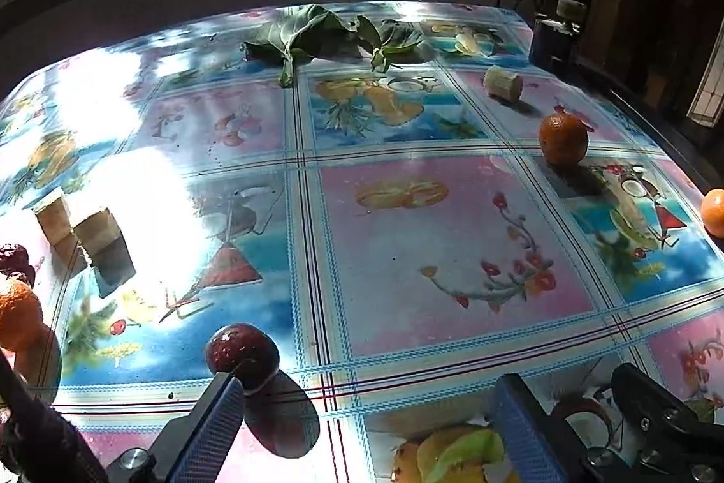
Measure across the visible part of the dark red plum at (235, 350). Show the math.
Physical size: about 2.8 cm
Opposite edges: (210, 337), (276, 372)
Apparent size = sqrt((276 - 210)^2 + (372 - 337)^2) = 75 px
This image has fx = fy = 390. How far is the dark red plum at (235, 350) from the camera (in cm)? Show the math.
Depth = focal length * physical size / apparent size = 390 * 2.8 / 75 = 14.6 cm
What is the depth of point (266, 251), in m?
0.194
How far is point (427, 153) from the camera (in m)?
0.251
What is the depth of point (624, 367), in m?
0.142
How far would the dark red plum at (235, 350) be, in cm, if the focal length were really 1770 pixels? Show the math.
Depth = focal length * physical size / apparent size = 1770 * 2.8 / 75 = 66.1 cm
